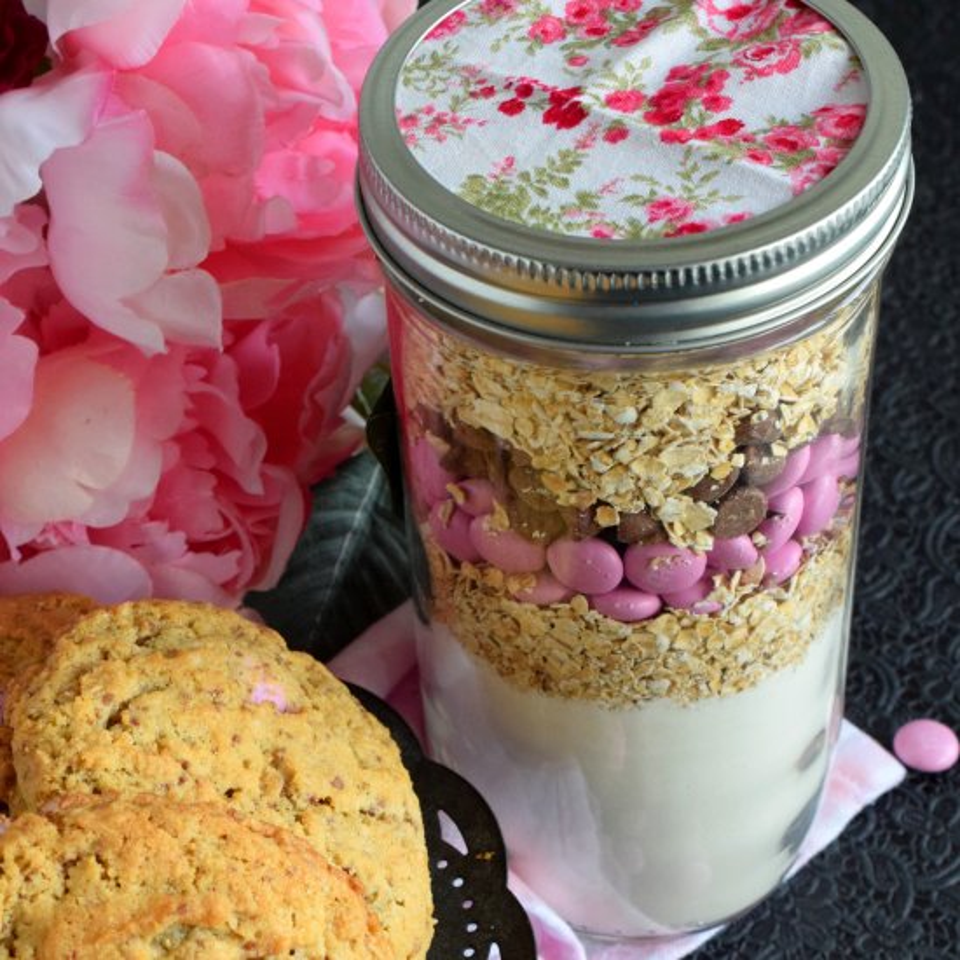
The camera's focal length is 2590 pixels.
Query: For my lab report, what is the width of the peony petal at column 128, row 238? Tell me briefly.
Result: Just about 41 millimeters.
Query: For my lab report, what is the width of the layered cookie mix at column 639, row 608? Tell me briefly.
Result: Just about 81 millimeters.
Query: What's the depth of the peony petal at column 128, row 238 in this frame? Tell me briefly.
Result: Looks like 484 millimeters.
